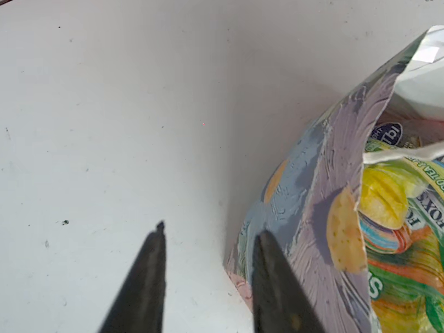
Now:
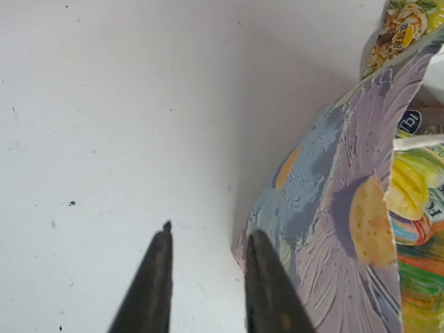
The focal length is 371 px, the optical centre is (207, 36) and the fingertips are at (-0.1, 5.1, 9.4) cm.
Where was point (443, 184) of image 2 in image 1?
[421, 194]
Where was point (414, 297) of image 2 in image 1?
[395, 303]
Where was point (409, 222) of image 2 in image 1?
[390, 231]
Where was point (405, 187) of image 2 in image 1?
[387, 197]
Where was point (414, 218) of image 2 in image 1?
[395, 227]
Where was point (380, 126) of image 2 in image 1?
[352, 141]
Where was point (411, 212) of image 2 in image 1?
[392, 222]
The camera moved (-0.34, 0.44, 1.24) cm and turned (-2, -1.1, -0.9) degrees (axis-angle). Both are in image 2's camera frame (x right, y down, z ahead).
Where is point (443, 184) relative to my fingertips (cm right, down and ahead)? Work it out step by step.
In image 1: (421, 194)
Lens distortion: small
Without the rotation = (421, 194) rotated by (2, 1.1, 0.9) degrees = (425, 184)
Parallax in x = 425 - 443 = -18 px
Pixels from centre = 425 - 207 = 218 px
Depth = (focal length × move right - pixels from centre × move ahead) / parallax = (371 × (-0.34) - 218 × 1.24) / (-18) = (-126.14 - 270.32) / (-18) = -396.46 / (-18) = 22.0 cm
Right of the camera ≈ 14.1 cm
Down from the camera ≈ 8.2 cm
From the fingertips = (right, down, depth) - fingertips = (14.1, 8.2, 22.0) - (-0.1, 5.1, 9.4) = (14.2, 3.1, 12.6) cm
Between the fingers? no
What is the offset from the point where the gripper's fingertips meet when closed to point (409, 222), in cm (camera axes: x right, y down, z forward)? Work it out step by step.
In image 1: (390, 231)
Lens distortion: small
Without the rotation = (390, 231) rotated by (2, 1.1, 0.9) degrees = (393, 219)
Parallax in x = 393 - 409 = -16 px
Pixels from centre = 393 - 207 = 186 px
Depth = (focal length × move right - pixels from centre × move ahead) / parallax = (371 × (-0.34) - 186 × 1.24) / (-16) = (-126.14 - 230.64) / (-16) = -356.78 / (-16) = 22.3 cm
Right of the camera ≈ 12.2 cm
Down from the camera ≈ 10.5 cm
From the fingertips = (right, down, depth) - fingertips = (12.2, 10.5, 22.3) - (-0.1, 5.1, 9.4) = (12.3, 5.4, 12.9) cm
Between the fingers? no
